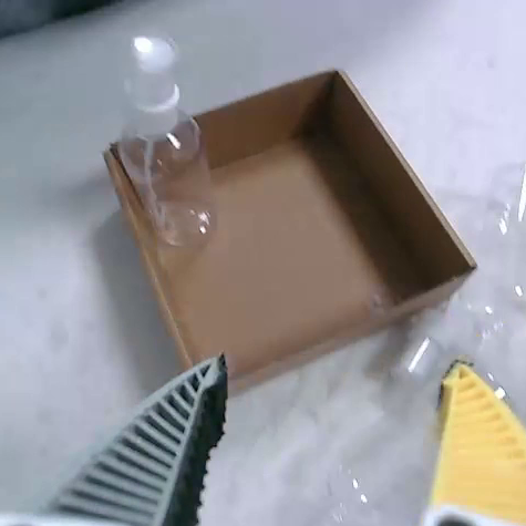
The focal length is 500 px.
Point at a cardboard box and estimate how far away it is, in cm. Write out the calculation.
Location: (331, 246)
Edge pixels: (246, 98), (339, 344)
Size in the image = √((339 - 246)² + (344 - 98)²) = 263 px
Actual size ≈ 15.6 cm
Distance = focal length · actual size / size in the image = 500 · 15.6 / 263 = 29.7 cm
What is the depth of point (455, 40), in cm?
36.2
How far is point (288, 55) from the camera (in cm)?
36.5
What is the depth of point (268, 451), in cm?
26.3
